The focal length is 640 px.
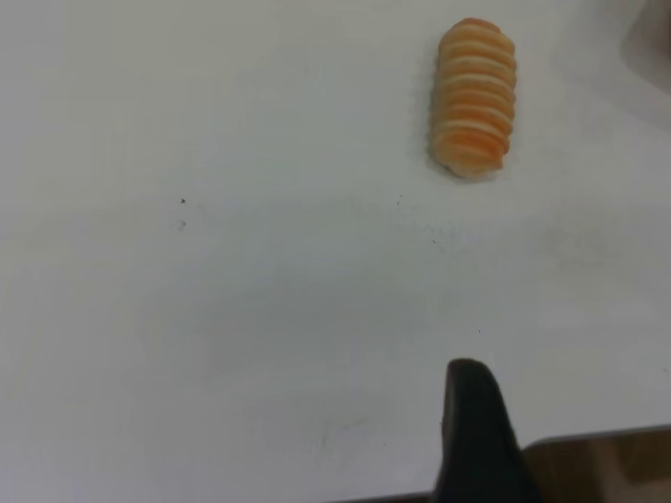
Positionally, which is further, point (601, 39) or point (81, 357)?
point (601, 39)

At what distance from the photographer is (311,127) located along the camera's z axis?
533 millimetres

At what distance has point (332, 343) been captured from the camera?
0.452 m

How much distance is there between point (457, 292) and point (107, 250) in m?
0.260

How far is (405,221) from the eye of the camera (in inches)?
19.53

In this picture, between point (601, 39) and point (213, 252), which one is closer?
point (213, 252)

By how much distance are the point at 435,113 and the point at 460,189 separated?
0.064 meters

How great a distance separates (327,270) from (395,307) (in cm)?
5.7

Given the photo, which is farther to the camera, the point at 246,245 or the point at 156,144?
the point at 156,144

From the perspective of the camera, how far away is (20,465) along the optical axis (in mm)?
412

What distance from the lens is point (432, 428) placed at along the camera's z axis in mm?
428

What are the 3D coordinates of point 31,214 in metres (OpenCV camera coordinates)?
(-0.235, -0.034, 0.490)

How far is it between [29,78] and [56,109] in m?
0.043

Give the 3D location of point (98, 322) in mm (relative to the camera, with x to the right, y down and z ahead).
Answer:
(-172, 44, 455)

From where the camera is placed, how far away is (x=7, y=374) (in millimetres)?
437

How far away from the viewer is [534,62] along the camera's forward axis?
0.570 metres

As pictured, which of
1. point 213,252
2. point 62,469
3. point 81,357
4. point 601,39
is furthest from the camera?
point 601,39

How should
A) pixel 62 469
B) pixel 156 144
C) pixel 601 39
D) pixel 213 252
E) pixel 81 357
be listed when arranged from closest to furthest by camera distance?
pixel 62 469
pixel 81 357
pixel 213 252
pixel 156 144
pixel 601 39

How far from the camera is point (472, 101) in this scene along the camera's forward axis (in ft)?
1.618

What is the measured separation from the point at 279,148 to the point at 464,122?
0.149 meters

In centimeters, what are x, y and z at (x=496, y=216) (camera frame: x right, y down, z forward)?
(12.0, -3.3, 50.0)

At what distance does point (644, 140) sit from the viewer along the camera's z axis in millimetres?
536

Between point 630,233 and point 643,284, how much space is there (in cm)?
4.3
